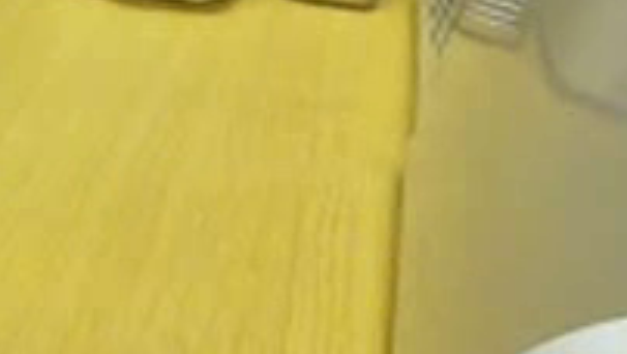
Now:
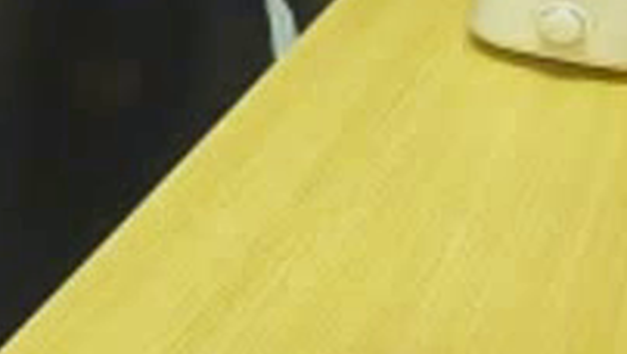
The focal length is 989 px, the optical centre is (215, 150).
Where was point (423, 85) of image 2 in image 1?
[1, 8]
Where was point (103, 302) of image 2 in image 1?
out of view
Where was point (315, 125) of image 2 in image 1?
out of view
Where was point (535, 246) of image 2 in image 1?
[85, 151]
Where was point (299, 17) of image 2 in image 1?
out of view
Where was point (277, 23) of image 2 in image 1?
out of view
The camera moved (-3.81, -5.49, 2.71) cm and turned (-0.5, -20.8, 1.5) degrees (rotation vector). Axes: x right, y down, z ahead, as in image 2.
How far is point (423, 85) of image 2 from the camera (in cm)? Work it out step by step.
Same point in image 1: (1, 8)
Lens distortion: too large to triangulate
Depth ≈ 56.7 cm
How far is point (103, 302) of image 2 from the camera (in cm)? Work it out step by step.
Same point in image 1: out of view, so can't triangulate
Depth ≈ 42.9 cm
